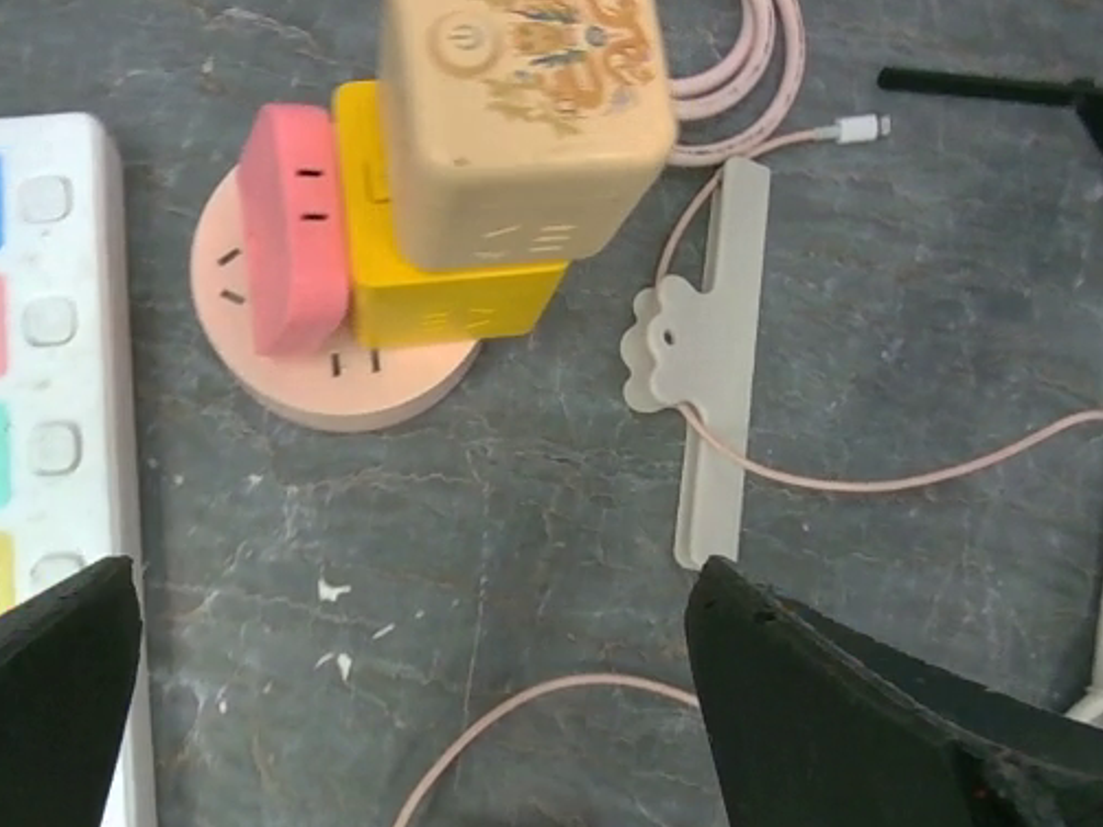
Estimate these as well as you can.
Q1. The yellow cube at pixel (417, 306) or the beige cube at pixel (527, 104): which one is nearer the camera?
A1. the beige cube

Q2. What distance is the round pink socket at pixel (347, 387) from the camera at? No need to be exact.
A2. 30 cm

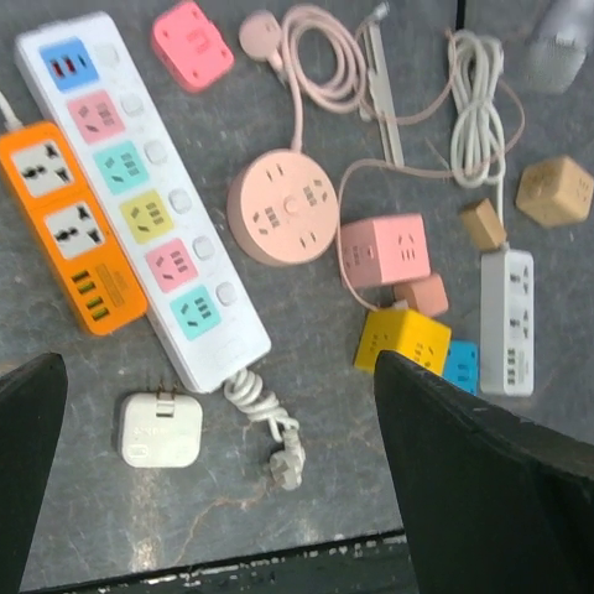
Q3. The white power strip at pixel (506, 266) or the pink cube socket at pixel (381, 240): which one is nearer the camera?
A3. the pink cube socket

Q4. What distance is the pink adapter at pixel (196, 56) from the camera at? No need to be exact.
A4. 46 cm

